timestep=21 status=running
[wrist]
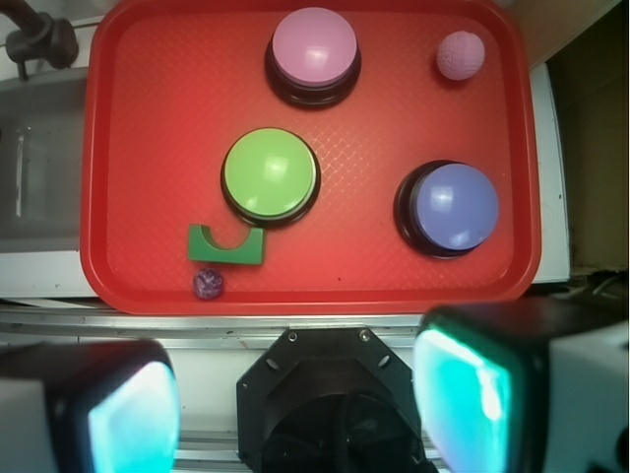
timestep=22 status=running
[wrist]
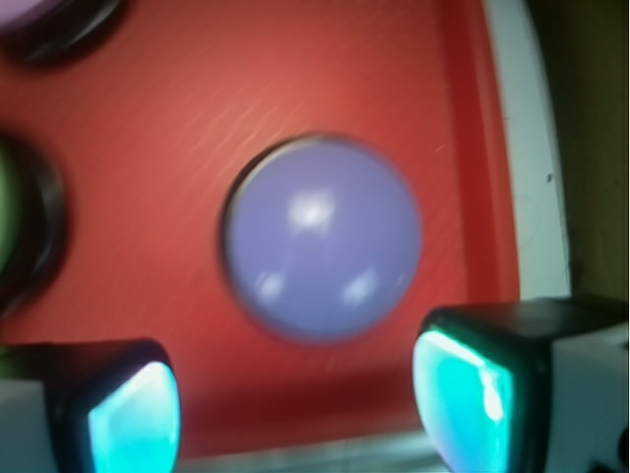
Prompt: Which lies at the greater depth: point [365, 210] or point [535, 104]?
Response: Point [535, 104]

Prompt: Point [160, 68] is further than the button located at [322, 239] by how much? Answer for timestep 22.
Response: 0.03 m

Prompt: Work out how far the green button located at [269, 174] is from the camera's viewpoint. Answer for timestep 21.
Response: 0.26 m

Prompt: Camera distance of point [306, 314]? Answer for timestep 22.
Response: 0.12 m

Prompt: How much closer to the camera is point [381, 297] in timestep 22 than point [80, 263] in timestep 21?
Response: 0.19 m

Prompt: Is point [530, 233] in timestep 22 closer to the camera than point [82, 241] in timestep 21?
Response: Yes

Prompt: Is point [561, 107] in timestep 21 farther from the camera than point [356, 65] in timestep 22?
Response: Yes

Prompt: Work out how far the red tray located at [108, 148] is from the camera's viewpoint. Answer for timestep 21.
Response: 0.30 m

